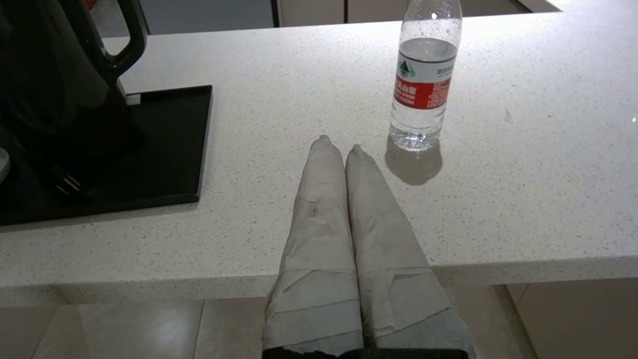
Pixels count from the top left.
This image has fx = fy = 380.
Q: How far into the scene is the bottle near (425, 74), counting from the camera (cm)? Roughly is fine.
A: 40 cm from the camera.
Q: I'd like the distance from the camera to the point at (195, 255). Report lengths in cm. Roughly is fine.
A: Close to 37 cm.
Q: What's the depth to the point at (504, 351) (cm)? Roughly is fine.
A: 101 cm.
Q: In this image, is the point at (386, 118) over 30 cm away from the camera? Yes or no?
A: yes
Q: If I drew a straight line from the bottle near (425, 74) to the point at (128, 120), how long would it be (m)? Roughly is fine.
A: My estimate is 0.37 m.
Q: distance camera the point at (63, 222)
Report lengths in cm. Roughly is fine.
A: I'd estimate 41 cm.
